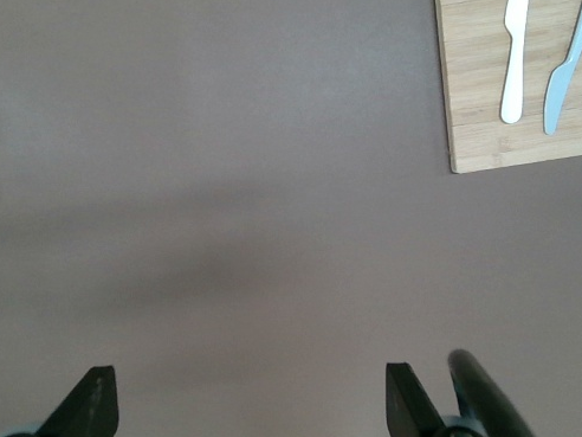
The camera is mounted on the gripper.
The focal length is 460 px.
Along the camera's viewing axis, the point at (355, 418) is 23.7 inches out.
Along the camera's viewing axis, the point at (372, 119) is 20.7 inches out.
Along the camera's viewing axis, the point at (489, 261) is 22.2 inches out.
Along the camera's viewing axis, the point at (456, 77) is 20.1 inches out.
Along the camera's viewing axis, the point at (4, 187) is 20.8 inches out.
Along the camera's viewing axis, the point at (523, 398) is 23.8 inches out.
